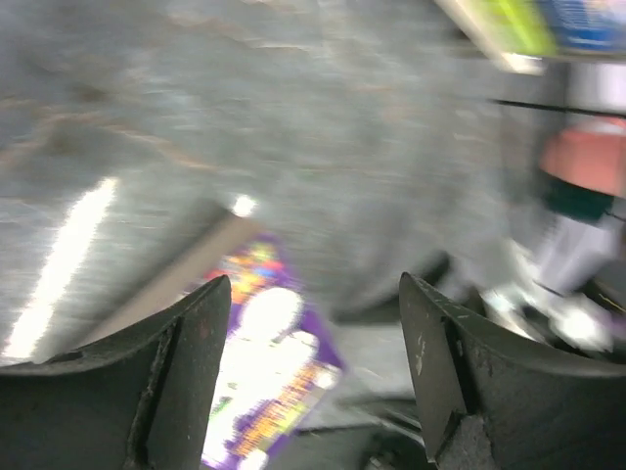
gripper advance to level with the purple book at (281, 362) (millimeters): 32
left/right shift for the purple book at (281, 362) (millimeters; use signs: + is right): -27
